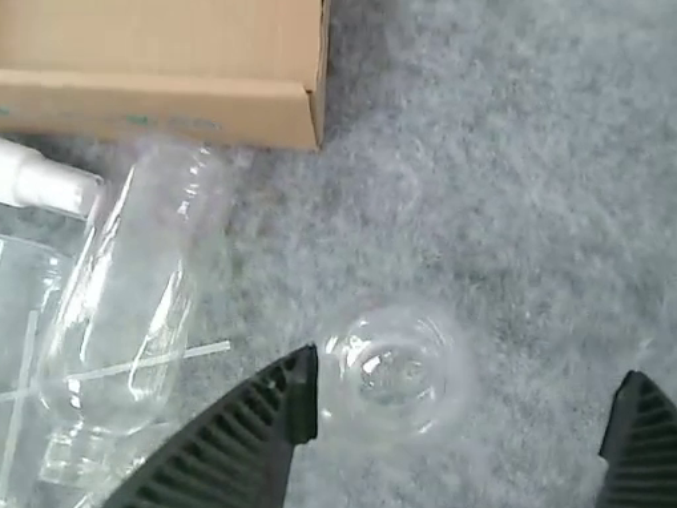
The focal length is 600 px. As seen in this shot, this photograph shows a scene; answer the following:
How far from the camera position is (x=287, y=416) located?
0.119 m

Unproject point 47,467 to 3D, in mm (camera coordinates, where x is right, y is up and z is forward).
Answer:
(-106, -78, 224)

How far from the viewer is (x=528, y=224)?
227mm

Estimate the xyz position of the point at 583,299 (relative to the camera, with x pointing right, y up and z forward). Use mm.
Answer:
(93, -17, 222)

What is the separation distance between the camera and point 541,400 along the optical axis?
0.717 feet

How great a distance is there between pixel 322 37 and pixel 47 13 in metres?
0.118

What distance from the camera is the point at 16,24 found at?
0.250m

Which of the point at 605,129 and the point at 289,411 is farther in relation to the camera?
the point at 605,129

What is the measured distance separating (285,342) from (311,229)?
0.145ft

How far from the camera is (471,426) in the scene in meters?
0.219

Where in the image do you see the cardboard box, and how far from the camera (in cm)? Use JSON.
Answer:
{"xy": [136, 31], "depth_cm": 24.7}

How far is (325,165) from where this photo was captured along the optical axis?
23.5 centimetres

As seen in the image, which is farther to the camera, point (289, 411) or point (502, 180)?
point (502, 180)

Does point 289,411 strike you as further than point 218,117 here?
No

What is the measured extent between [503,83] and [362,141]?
6.0 centimetres

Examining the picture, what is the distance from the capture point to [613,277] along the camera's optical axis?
223mm

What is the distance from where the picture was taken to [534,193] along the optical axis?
0.229 meters

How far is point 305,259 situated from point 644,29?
16.2cm
